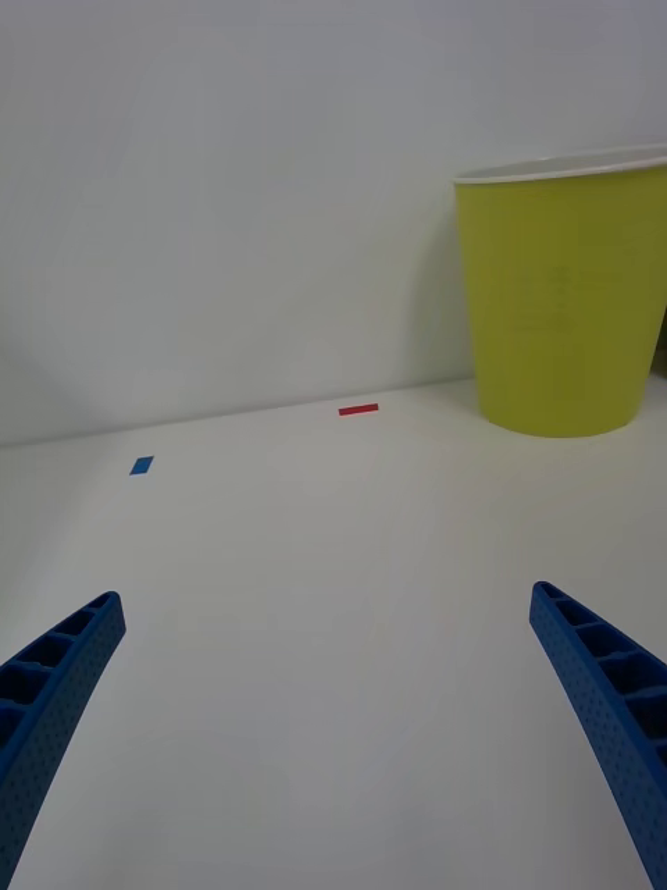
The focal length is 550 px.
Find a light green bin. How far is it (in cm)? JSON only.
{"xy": [563, 306], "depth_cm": 44.8}
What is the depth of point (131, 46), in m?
0.490
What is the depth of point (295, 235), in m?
0.578
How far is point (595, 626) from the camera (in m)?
0.123
